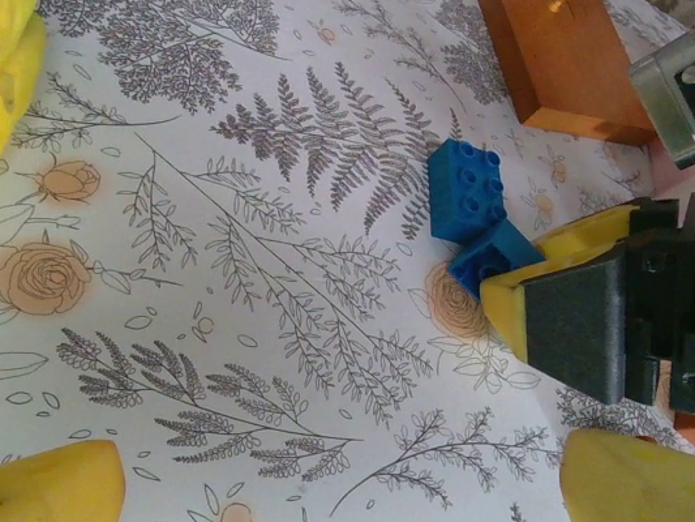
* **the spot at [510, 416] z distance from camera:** 23.1cm
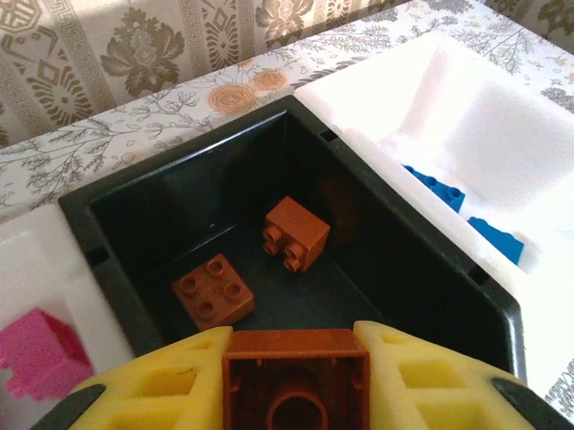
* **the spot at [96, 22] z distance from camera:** 24.5cm
